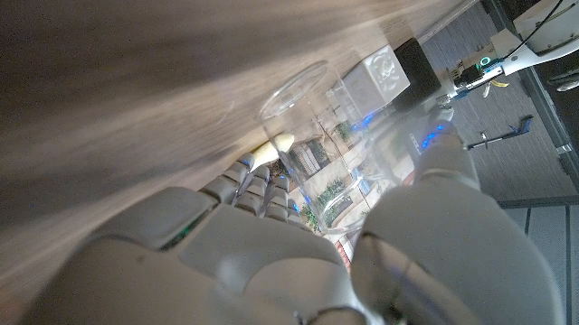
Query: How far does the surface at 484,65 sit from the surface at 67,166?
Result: 55 cm
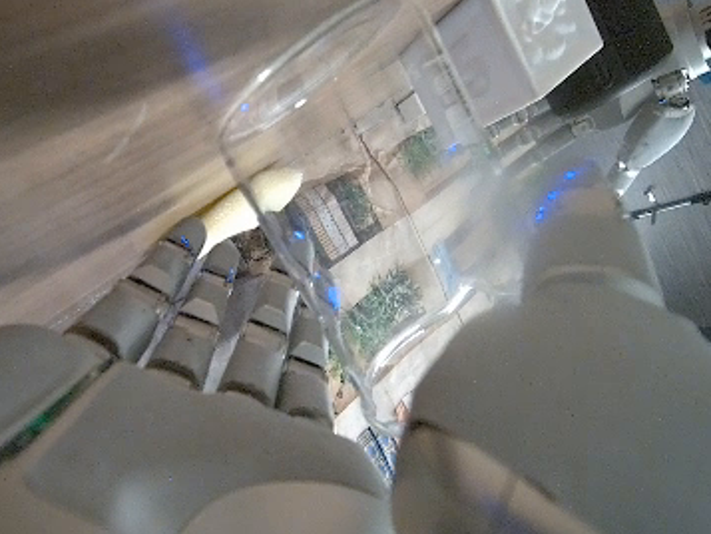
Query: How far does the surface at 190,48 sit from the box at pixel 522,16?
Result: 19 cm
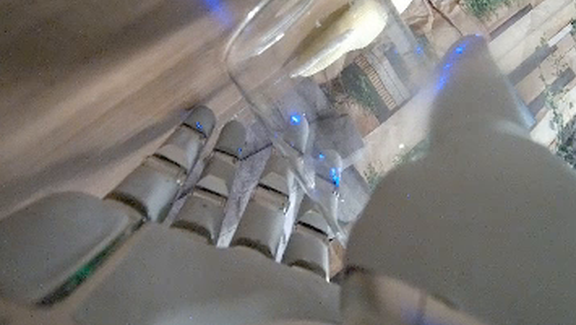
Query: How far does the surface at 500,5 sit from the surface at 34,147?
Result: 103 cm
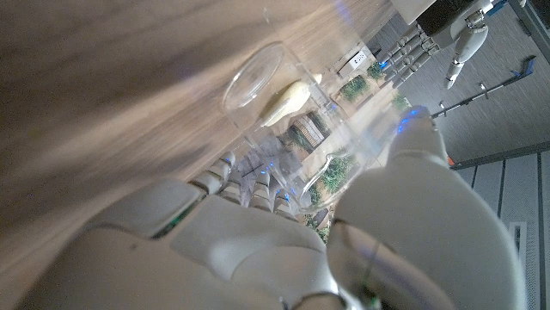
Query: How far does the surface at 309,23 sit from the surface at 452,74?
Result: 49 cm
